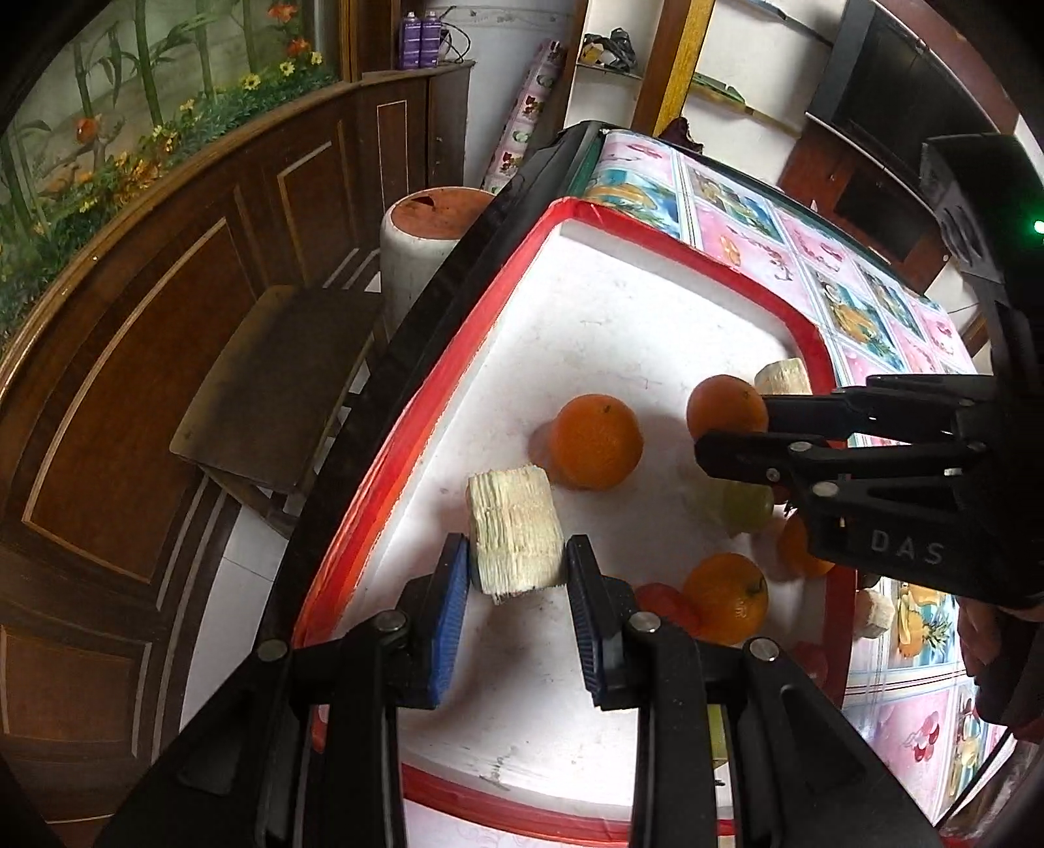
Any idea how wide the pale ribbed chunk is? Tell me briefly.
Around 0.026 meters, I'd say.
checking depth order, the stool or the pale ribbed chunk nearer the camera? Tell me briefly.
The pale ribbed chunk is closer.
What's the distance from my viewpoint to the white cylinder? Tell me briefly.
The depth is 0.603 meters.
